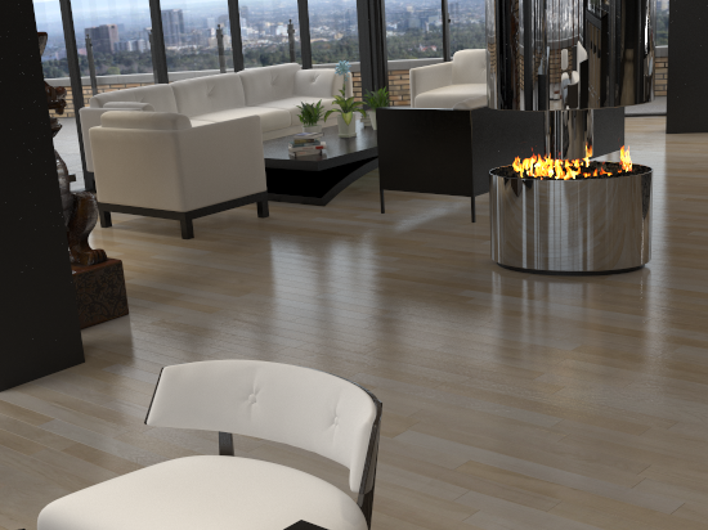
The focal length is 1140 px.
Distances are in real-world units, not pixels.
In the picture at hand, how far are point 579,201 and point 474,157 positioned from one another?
162 centimetres

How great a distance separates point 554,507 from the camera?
3.61 m

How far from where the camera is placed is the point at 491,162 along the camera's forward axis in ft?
25.7

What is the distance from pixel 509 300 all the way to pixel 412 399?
1459 millimetres

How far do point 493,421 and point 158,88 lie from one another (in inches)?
264

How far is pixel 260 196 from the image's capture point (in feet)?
27.4

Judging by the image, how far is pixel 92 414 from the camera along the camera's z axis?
4657 mm

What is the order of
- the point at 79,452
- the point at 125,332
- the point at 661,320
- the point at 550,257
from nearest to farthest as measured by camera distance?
the point at 79,452 → the point at 661,320 → the point at 125,332 → the point at 550,257

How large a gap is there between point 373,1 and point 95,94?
380 centimetres

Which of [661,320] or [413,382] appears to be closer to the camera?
[413,382]

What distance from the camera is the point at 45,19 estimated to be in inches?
381

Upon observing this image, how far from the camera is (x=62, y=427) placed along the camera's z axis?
14.9 feet

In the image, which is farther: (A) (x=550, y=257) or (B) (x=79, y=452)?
(A) (x=550, y=257)

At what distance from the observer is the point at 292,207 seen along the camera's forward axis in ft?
28.6

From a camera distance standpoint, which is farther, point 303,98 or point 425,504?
point 303,98

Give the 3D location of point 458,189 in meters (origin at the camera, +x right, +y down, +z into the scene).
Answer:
(0.70, -0.50, 7.78)

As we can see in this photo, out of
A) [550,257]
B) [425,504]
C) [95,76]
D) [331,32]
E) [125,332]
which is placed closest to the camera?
[425,504]

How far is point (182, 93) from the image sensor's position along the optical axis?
10424 millimetres

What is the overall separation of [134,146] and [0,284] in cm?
318

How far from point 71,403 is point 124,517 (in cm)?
220

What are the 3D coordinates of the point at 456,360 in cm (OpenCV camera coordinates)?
(45, 43, 504)

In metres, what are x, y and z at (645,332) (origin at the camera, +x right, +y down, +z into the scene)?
(1.32, 0.31, 5.27)

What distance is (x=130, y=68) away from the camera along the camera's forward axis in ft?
34.2
